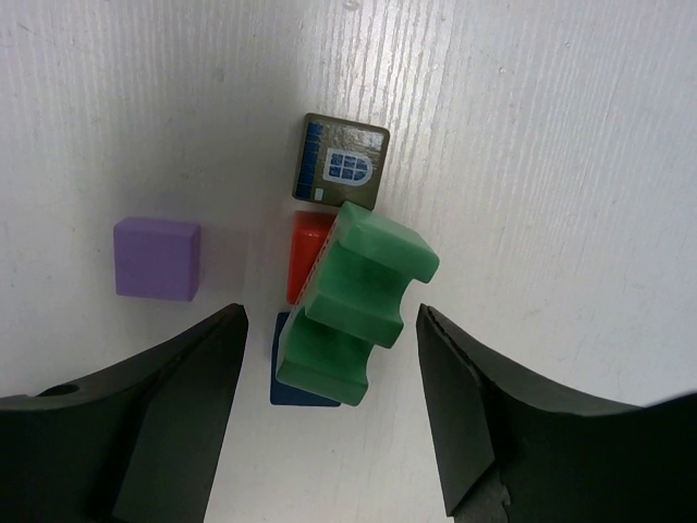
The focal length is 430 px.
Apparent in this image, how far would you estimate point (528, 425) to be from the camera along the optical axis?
6.0cm

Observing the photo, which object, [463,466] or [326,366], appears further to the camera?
[326,366]

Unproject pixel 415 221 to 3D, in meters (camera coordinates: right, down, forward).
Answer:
(0.029, -0.020, 0.185)

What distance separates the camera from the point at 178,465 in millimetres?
93

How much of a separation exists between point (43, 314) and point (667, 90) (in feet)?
0.924

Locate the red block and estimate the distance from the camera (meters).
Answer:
(308,256), 0.156 meters

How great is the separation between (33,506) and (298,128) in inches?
5.63

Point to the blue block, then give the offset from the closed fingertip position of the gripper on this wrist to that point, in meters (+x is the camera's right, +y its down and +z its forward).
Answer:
(284, 394), offset (-0.020, 0.036, 0.026)

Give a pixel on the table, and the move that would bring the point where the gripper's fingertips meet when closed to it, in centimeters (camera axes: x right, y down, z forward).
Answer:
[545,131], offset (8.8, -7.3, 2.7)

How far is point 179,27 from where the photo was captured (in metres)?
0.152

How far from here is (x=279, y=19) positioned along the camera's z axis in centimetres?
15.4

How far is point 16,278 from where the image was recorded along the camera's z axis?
178mm

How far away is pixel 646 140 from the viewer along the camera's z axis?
181 mm

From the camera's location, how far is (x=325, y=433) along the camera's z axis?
0.723 feet

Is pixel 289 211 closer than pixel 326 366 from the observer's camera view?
No

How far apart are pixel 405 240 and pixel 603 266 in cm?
12.4

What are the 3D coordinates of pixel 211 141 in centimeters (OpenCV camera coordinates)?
(-5.3, -5.0, 16.6)

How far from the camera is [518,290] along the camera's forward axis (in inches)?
7.92

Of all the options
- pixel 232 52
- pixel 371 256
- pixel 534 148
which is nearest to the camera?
pixel 371 256
